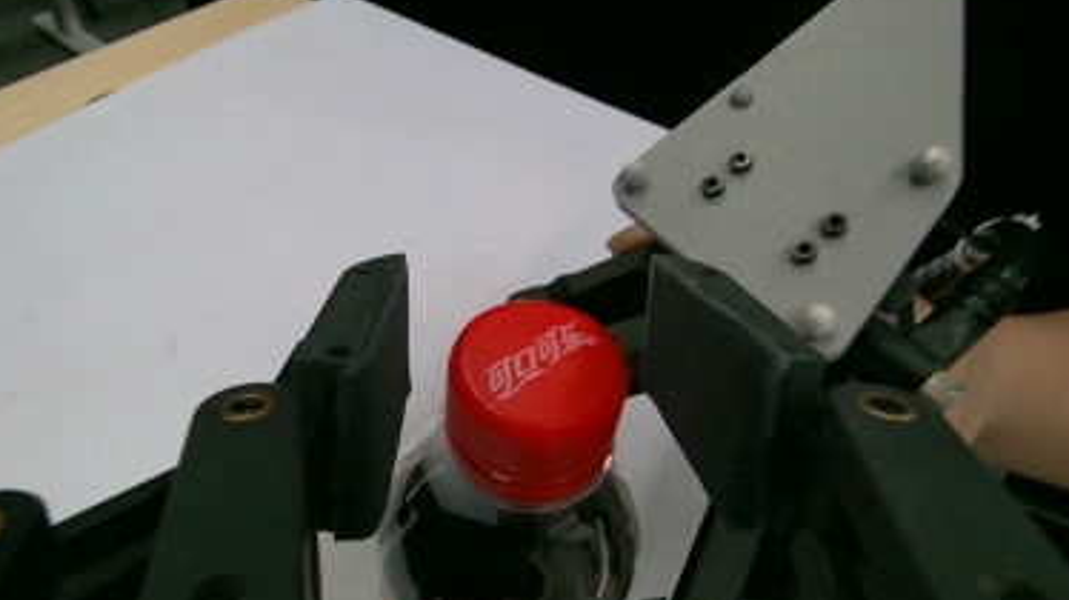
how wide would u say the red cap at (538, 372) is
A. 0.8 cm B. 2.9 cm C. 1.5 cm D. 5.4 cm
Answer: B.
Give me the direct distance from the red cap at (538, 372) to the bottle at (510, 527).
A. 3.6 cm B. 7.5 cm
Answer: A.
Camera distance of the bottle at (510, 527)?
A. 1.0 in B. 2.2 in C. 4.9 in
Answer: C.
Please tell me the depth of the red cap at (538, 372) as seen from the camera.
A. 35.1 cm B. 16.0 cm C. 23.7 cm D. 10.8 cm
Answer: D.
